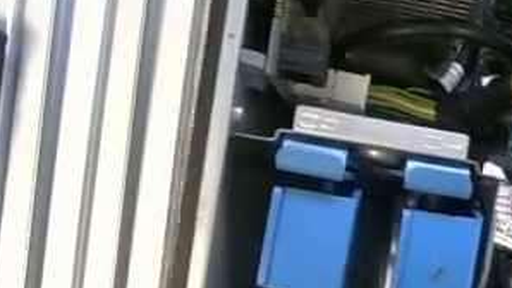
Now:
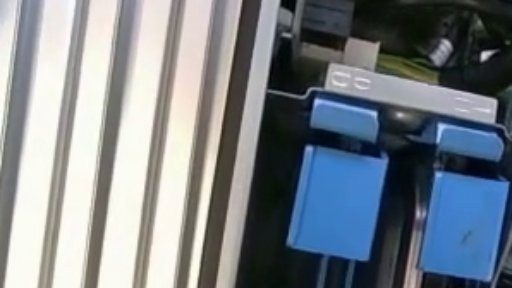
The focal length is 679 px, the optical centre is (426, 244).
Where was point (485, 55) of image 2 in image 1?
[485, 81]
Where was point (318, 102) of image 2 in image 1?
[287, 143]
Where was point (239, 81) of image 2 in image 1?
[202, 128]
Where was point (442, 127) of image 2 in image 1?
[411, 165]
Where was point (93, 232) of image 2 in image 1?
[119, 258]
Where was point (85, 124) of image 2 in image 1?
[110, 155]
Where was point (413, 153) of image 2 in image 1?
[388, 189]
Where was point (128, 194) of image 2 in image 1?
[150, 221]
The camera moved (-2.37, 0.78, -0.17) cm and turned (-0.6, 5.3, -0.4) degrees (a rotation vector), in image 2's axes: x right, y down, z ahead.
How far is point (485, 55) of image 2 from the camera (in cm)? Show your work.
Match in image 1: (485, 81)
Lens distortion: small
With the camera's turn undone = (485, 81) rotated by (0.6, -5.3, 0.4) degrees = (423, 74)
Parallax in x = 423 - 485 = -62 px
Pixels from centre = 423 - 426 = -3 px
Depth = (focal length * move right - pixels from centre * move ahead) / parallax = (679 * (-2.37) - (-3) * (-0.17)) / (-62) = (-1609.23 - 0.51) / (-62) = -1609.74 / (-62) = 26.0 cm
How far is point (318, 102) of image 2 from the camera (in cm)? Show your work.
Match in image 1: (287, 143)
Lens distortion: small
With the camera's turn undone = (287, 143) rotated by (0.6, -5.3, 0.4) degrees = (221, 132)
Parallax in x = 221 - 318 = -97 px
Pixels from centre = 221 - 426 = -205 px
Depth = (focal length * move right - pixels from centre * move ahead) / parallax = (679 * (-2.37) - (-205) * (-0.17)) / (-97) = (-1609.23 - 34.85) / (-97) = -1644.08 / (-97) = 16.9 cm
